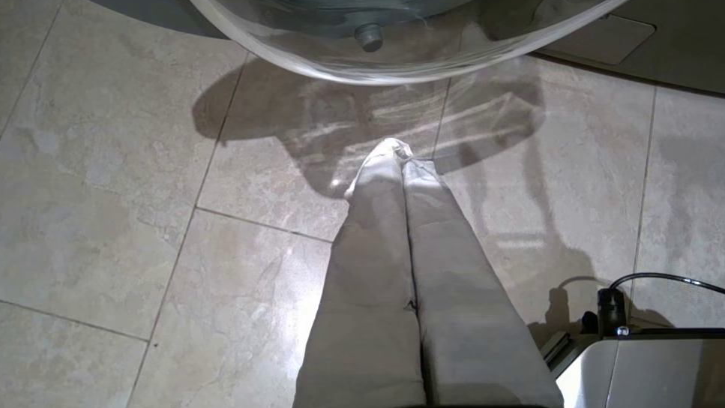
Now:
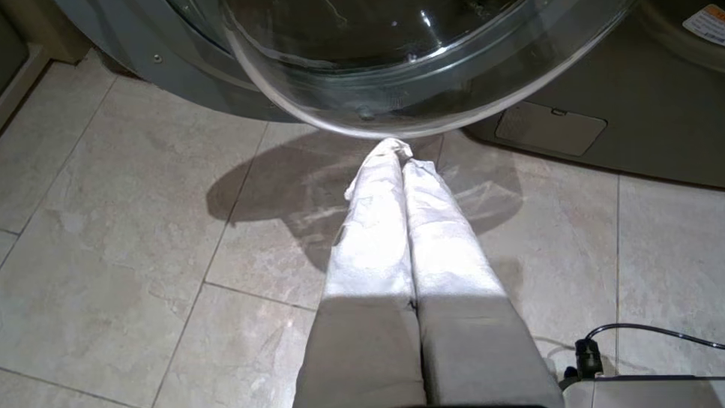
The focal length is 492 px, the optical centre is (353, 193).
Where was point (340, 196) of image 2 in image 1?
[342, 110]
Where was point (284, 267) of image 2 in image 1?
[281, 191]
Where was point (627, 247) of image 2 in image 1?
[656, 170]
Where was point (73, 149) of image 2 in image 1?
[37, 56]
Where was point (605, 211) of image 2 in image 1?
[636, 128]
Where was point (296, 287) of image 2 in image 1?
[295, 213]
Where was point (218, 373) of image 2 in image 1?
[216, 302]
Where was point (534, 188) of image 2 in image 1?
[559, 101]
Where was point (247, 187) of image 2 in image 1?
[238, 101]
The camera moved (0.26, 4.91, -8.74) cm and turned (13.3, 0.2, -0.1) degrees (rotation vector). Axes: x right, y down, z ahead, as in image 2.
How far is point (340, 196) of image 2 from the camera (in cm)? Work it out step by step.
In image 1: (342, 110)
Lens distortion: small
Without the rotation = (342, 110) rotated by (-13.3, -0.2, 0.1) degrees = (340, 225)
Disparity in y = 225 - 196 = 29 px
Pixels from centre = 225 - 193 = 32 px
Depth = (focal length · move down - pixels from centre · move ahead) / disparity = (492 · 4.91 - 32 · (-8.74)) / 29 = (2415.72 - (-279.68)) / 29 = 2695.4 / 29 = 92.9 cm
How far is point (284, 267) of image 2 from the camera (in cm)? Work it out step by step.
In image 1: (281, 191)
Lens distortion: small
Without the rotation = (281, 191) rotated by (-13.3, -0.2, 0.1) degrees = (277, 307)
Disparity in y = 307 - 267 = 40 px
Pixels from centre = 307 - 193 = 114 px
Depth = (focal length · move down - pixels from centre · move ahead) / disparity = (492 · 4.91 - 114 · (-8.74)) / 40 = (2415.72 - (-996.36)) / 40 = 3412.08 / 40 = 85.3 cm
